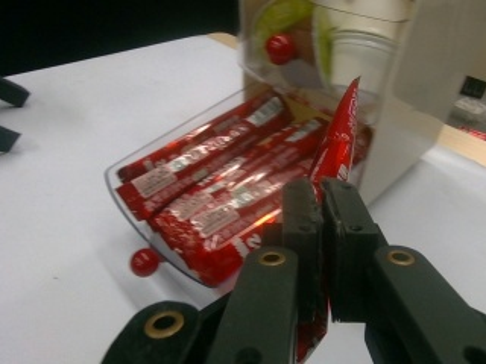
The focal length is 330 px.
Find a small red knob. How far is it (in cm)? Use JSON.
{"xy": [145, 258], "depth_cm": 19.6}
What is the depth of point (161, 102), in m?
0.407
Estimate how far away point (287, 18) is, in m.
0.208
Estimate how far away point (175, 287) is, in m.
0.224
